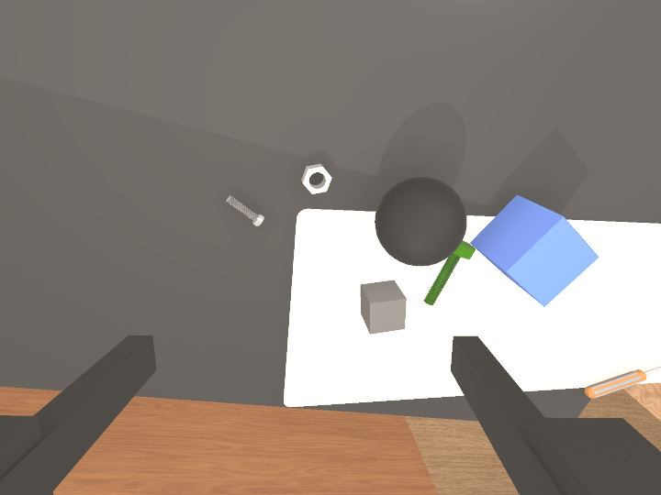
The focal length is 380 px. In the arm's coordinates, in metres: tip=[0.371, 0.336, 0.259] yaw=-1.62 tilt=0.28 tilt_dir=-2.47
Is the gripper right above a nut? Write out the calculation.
Nut: pixel (320, 186)
Where the gripper would land: (275, 190)
Error right in the picture ≈ 0.035 m
Error up in the picture ≈ 0.003 m
Picture right, in the arm's axes = (cos(yaw), sin(yaw)) = (cos(-1.62), sin(-1.62)) = (-0.049, -0.999)
Picture up, in the arm's axes = (-sin(yaw), cos(yaw)) = (0.999, -0.049)
Move = error right × picture right + error up × picture up = 0.035 × (-0.049, -0.999) + 0.003 × (0.999, -0.049) = (0.001, -0.035) m
New position = tip + move = (0.371, 0.336) + (0.001, -0.035) = (0.372, 0.301) m
Length of the move = √(0.001² + (-0.035)²) = 0.035 m
Lined up (within 0.02 m)? 0.035 ≥ 0.02, so no
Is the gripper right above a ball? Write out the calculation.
Ball: pixel (420, 221)
Where the gripper would land: (275, 190)
Error right in the picture ≈ 0.093 m
Error up in the picture ≈ -0.008 m
Picture right, in the arm's axes = (cos(yaw), sin(yaw)) = (cos(-1.62), sin(-1.62)) = (-0.049, -0.999)
Picture up, in the arm's axes = (-sin(yaw), cos(yaw)) = (0.999, -0.049)
Move = error right × picture right + error up × picture up = 0.093 × (-0.049, -0.999) + (-0.008) × (0.999, -0.049) = (-0.013, -0.093) m
New position = tip + move = (0.371, 0.336) + (-0.013, -0.093) = (0.358, 0.243) m
Length of the move = √((-0.013)² + (-0.093)²) = 0.094 m
Lined up (within 0.02 m)? 0.094 ≥ 0.02, so no
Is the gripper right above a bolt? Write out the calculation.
Bolt: pixel (246, 211)
Where the gripper would land: (275, 190)
Error right in the picture ≈ -0.022 m
Error up in the picture ≈ -0.014 m
Picture right, in the arm's axes = (cos(yaw), sin(yaw)) = (cos(-1.62), sin(-1.62)) = (-0.049, -0.999)
Picture up, in the arm's axes = (-sin(yaw), cos(yaw)) = (0.999, -0.049)
Move = error right × picture right + error up × picture up = -0.022 × (-0.049, -0.999) + (-0.014) × (0.999, -0.049) = (-0.013, 0.023) m
New position = tip + move = (0.371, 0.336) + (-0.013, 0.023) = (0.358, 0.359) m
Length of the move = √((-0.013)² + 0.023²) = 0.026 m
Lined up (within 0.02 m)? 0.026 ≥ 0.02, so no
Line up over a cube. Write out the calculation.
Cube: pixel (383, 306)
Where the gripper would land: (275, 190)
Error right in the picture ≈ 0.082 m
Error up in the picture ≈ -0.094 m
Picture right, in the arm's axes = (cos(yaw), sin(yaw)) = (cos(-1.62), sin(-1.62)) = (-0.049, -0.999)
Picture up, in the arm's axes = (-sin(yaw), cos(yaw)) = (0.999, -0.049)
Move = error right × picture right + error up × picture up = 0.082 × (-0.049, -0.999) + (-0.094) × (0.999, -0.049) = (-0.098, -0.077) m
New position = tip + move = (0.371, 0.336) + (-0.098, -0.077) = (0.273, 0.259) m
Length of the move = √((-0.098)² + (-0.077)²) = 0.125 m
Lined up already (within 0.02 m)? 0.125 ≥ 0.02, so no
